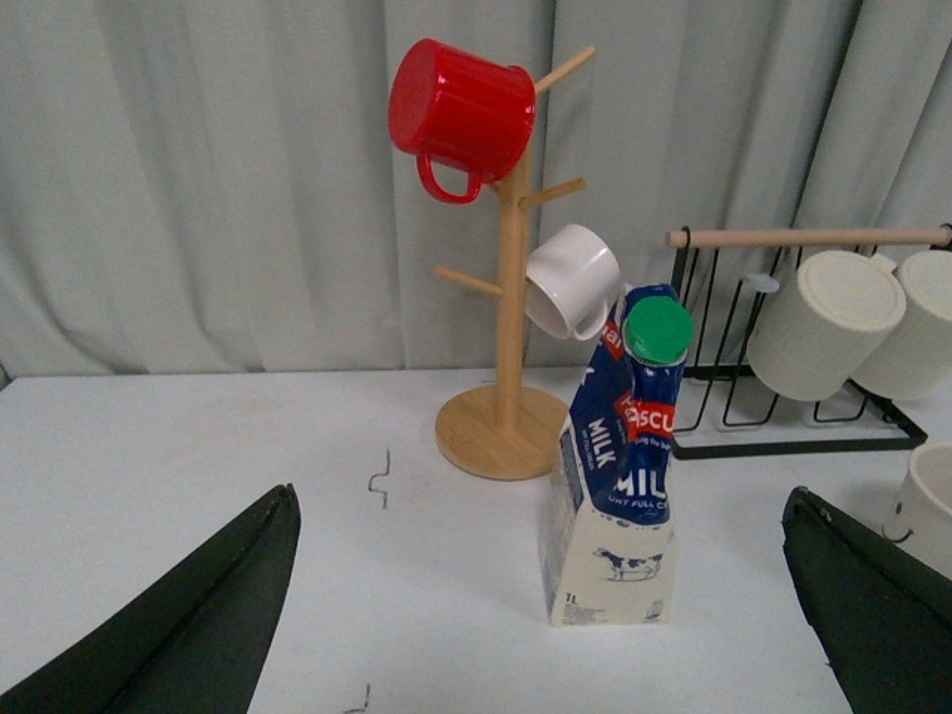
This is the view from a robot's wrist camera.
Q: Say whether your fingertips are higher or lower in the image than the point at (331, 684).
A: higher
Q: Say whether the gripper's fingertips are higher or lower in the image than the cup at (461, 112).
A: lower
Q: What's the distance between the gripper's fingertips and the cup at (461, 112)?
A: 0.283 metres
